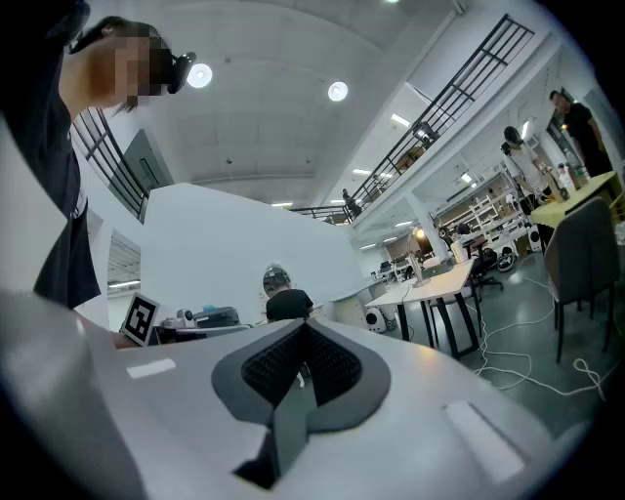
- The spot at column 176, row 275 from the spot at column 245, row 312, distance in feet? Return JSON.
- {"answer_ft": 3.7}
- Quick one: the spot at column 278, row 218 nearer the lens than the spot at column 305, row 295? Return JSON.
- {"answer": false}
- The spot at column 369, row 159 and the spot at column 245, row 312: which of them is farther from the lens? Return JSON.
- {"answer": "spot at column 369, row 159"}
- What distance separates the spot at column 176, row 275 from the camera in feet? Return JSON.
- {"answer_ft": 5.4}
- which of the spot at column 337, row 252 and the spot at column 391, row 316 does the camera see from farther away
Return JSON.
- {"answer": "spot at column 337, row 252"}
